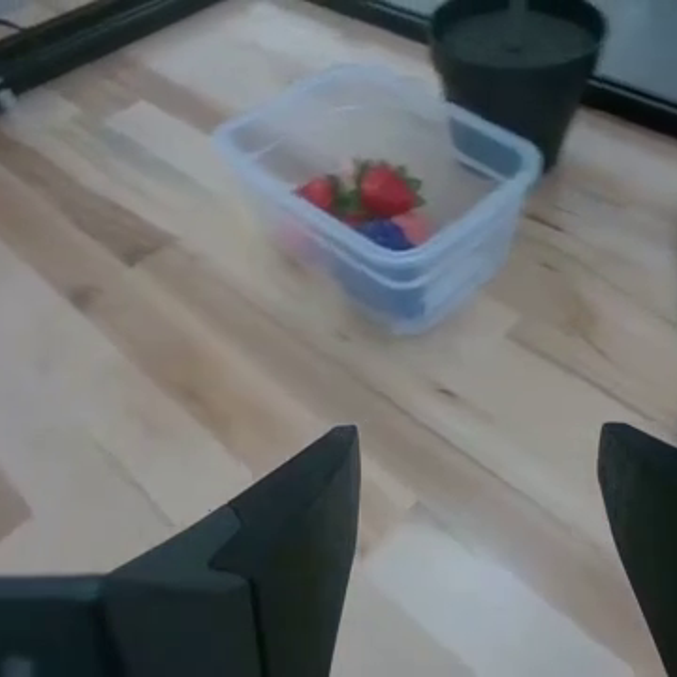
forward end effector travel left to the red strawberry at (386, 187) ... 11.8 in.
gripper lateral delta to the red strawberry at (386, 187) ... 1.4 in to the left.
